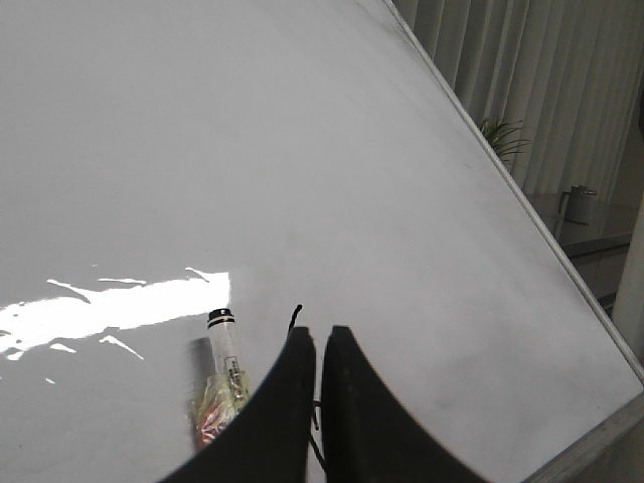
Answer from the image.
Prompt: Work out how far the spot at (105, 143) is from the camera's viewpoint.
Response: ~33.7 centimetres

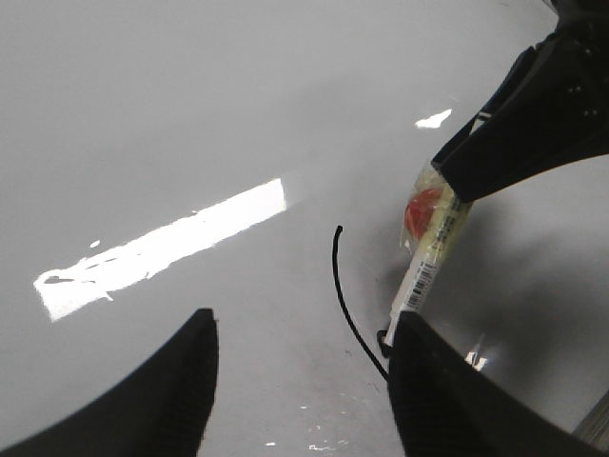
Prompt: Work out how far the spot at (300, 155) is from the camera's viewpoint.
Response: ~30.1 centimetres

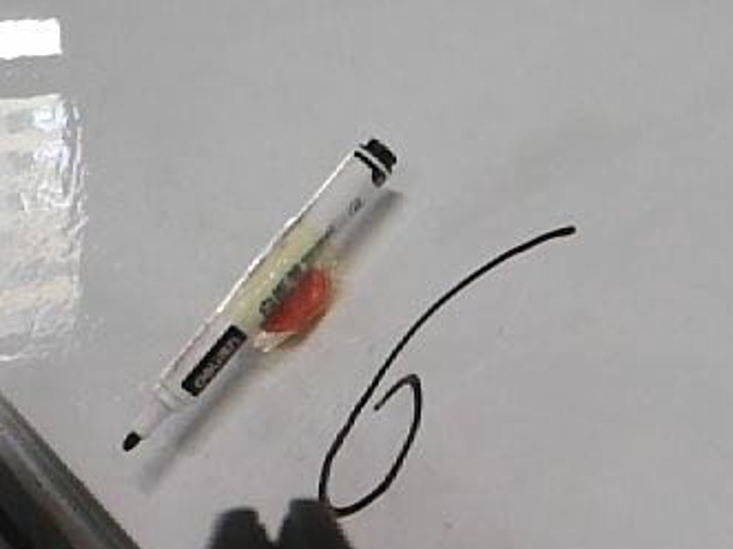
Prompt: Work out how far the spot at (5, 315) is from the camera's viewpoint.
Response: ~51.7 centimetres

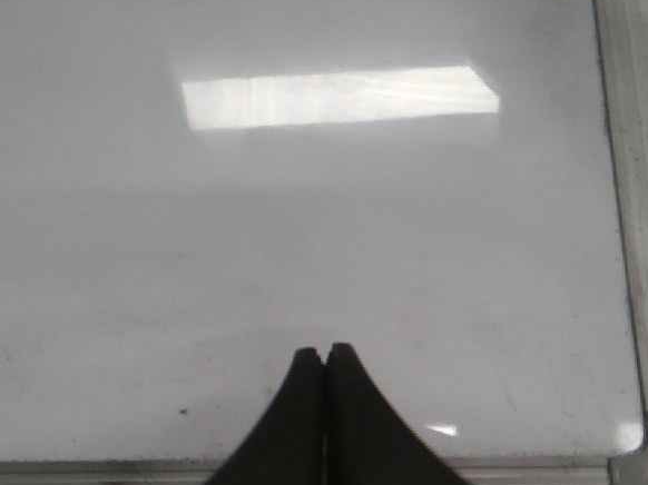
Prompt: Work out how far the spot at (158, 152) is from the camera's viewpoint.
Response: ~16.3 centimetres

